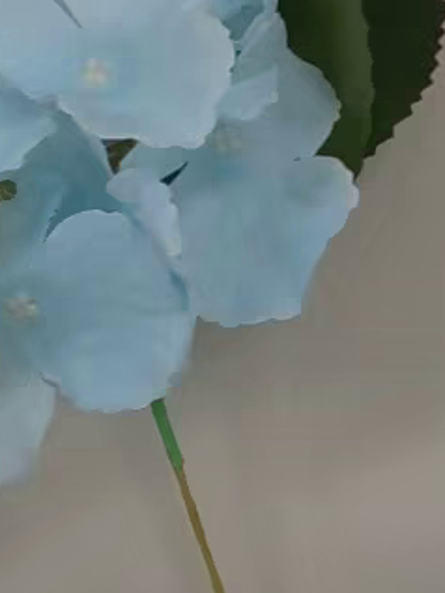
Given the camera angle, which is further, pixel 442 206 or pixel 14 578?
pixel 14 578

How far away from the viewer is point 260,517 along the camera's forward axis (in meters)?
0.231

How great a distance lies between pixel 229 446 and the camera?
0.230 metres

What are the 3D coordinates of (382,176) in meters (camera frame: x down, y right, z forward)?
(-0.034, 0.046, 0.210)

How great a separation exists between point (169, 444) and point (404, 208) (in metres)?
0.102

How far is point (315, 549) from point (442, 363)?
69 millimetres

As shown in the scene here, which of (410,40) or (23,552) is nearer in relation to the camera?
(410,40)

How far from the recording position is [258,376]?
225 mm

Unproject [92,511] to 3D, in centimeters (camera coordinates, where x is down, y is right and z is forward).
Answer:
(7.0, -4.2, 24.1)

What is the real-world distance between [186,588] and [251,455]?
0.050 m

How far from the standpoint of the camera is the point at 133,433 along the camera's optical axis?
9.24 inches

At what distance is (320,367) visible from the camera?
221mm

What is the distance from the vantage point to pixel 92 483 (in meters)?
0.240

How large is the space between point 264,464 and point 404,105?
114 millimetres

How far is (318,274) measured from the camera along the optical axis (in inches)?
8.55

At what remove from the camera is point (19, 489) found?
0.805ft

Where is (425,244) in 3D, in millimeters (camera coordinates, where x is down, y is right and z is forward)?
(-15, 58, 211)

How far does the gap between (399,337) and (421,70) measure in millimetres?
76

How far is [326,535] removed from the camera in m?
0.228

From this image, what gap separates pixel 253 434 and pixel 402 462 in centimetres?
4.5
